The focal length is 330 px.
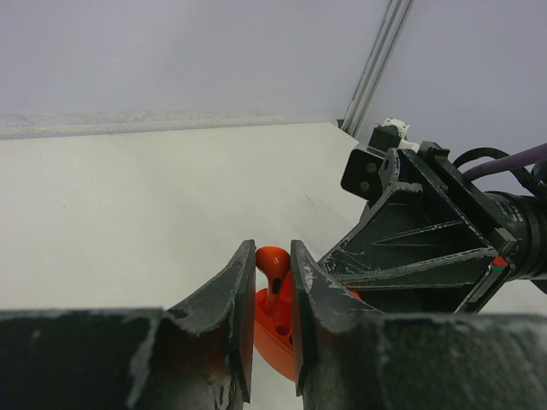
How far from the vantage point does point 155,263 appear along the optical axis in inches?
12.98

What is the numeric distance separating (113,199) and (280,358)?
312 millimetres

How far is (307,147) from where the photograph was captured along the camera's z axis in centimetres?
64.2

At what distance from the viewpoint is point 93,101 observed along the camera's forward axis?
1.496ft

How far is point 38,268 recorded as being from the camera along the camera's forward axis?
291mm

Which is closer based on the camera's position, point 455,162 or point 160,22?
point 455,162

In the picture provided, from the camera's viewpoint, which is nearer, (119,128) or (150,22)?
(150,22)

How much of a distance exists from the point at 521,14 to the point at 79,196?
0.700 metres

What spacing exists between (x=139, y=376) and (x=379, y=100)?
2.635ft

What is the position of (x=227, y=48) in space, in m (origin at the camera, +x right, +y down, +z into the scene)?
(-0.081, -0.247, 0.526)

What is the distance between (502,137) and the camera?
0.582m

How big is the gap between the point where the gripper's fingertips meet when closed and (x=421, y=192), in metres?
0.097

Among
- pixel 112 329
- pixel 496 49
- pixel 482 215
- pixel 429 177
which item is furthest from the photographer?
pixel 496 49

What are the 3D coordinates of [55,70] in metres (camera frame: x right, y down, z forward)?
(-0.276, -0.166, 0.408)

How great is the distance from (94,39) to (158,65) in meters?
0.087

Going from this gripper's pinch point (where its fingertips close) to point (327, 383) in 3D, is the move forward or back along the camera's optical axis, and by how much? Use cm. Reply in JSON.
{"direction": "back", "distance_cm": 9.5}

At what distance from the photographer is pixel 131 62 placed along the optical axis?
0.454 meters

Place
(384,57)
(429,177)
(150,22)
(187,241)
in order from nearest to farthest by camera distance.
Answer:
1. (429,177)
2. (187,241)
3. (150,22)
4. (384,57)

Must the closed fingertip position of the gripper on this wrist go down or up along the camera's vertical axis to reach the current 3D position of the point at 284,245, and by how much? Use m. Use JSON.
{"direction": "down", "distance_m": 0.031}

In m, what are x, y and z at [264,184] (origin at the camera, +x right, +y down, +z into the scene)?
(-0.021, -0.029, 0.497)

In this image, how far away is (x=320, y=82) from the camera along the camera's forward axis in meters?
0.695

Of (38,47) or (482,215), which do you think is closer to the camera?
(482,215)

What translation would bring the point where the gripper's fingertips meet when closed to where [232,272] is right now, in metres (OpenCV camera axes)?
(-0.012, 0.002, -0.045)

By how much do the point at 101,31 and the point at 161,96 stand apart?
118mm

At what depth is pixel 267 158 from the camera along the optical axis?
0.564 meters

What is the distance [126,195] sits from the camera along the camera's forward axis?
39.8 cm

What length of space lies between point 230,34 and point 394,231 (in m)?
0.460
